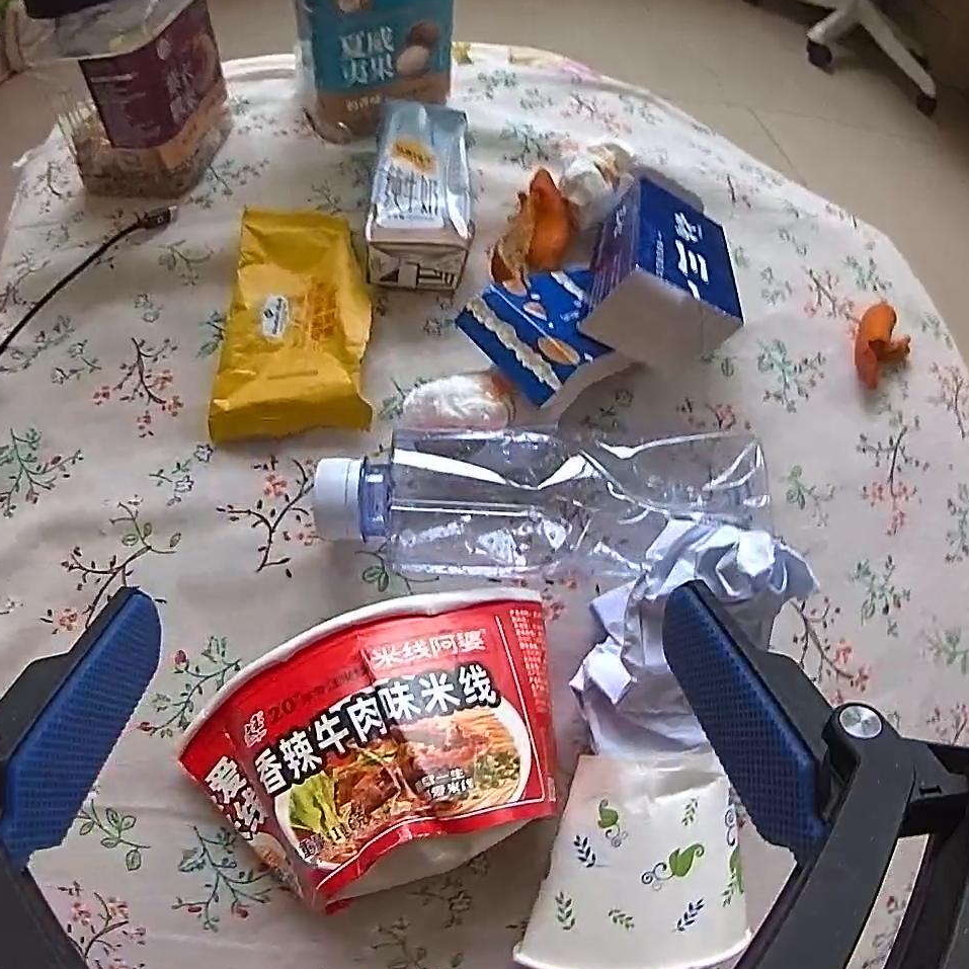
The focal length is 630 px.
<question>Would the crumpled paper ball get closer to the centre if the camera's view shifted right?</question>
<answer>Yes</answer>
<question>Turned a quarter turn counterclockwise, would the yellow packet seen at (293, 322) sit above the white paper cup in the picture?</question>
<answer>No</answer>
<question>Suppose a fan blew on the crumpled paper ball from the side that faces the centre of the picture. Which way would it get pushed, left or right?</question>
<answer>Right</answer>
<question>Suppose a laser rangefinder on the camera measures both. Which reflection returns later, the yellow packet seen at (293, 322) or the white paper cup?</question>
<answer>The yellow packet</answer>
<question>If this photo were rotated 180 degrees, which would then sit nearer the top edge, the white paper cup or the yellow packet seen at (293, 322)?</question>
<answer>The white paper cup</answer>
